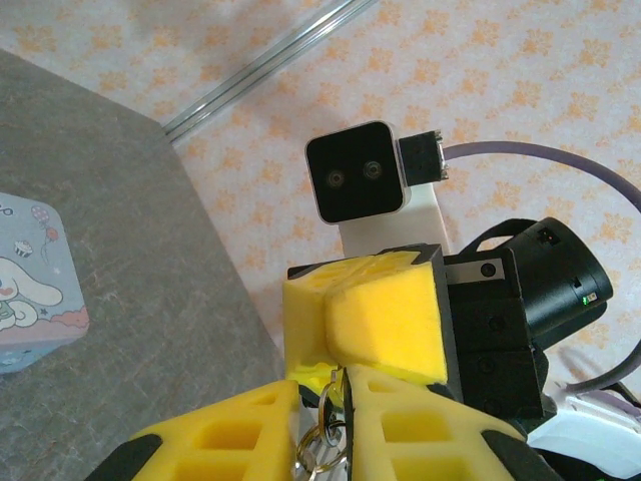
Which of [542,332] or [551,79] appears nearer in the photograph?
[542,332]

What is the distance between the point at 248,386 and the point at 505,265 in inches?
21.63

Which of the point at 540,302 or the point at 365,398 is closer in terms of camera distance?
the point at 365,398

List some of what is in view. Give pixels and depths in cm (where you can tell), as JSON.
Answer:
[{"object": "tin", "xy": [30, 286], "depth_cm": 29.7}, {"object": "metal key ring", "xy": [334, 403]}]

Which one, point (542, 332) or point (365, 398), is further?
point (542, 332)

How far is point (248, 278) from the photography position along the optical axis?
0.852m

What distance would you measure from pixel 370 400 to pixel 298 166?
77.9 cm

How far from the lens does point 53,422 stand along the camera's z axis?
336 millimetres

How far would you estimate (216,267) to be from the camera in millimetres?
745

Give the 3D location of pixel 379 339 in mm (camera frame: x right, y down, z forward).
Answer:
(16, 25, 99)

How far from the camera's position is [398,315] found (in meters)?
0.103

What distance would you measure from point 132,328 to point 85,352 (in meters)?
0.077

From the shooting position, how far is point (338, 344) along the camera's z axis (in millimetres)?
95

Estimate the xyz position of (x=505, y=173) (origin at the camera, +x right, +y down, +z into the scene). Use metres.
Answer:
(0.355, -0.126, 0.733)

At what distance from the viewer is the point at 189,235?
0.714m

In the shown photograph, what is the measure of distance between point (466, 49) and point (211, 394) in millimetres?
752

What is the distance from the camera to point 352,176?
18.2 centimetres

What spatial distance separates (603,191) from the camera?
692mm
